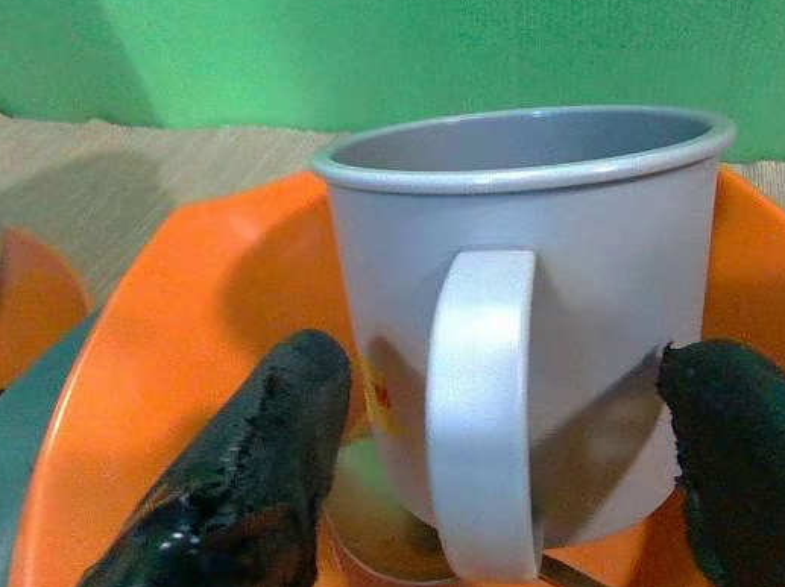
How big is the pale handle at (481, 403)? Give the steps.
True span ≈ 4.7 cm
Endpoints: (478, 252), (485, 580)
Apparent span = √((485 − 478)² + (580 − 252)²) = 328 px
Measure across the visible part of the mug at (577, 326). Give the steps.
True span ≈ 7.0 cm
Endpoints: (365, 374), (703, 299)
Apparent span = √((703 − 365)² + (374 − 299)²) = 346 px
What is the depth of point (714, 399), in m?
0.084
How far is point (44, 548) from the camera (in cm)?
11.7
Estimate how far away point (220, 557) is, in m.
0.061
